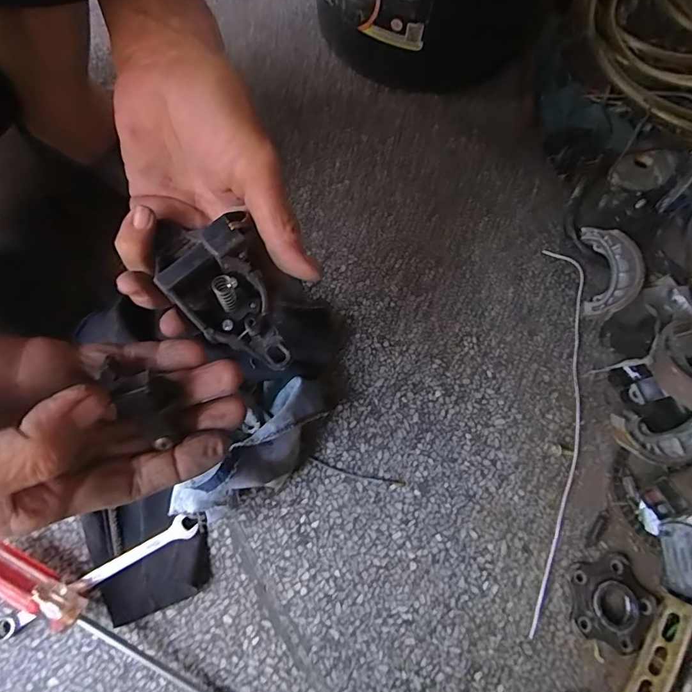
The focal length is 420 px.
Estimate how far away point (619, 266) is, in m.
0.408
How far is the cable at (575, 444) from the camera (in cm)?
38.4
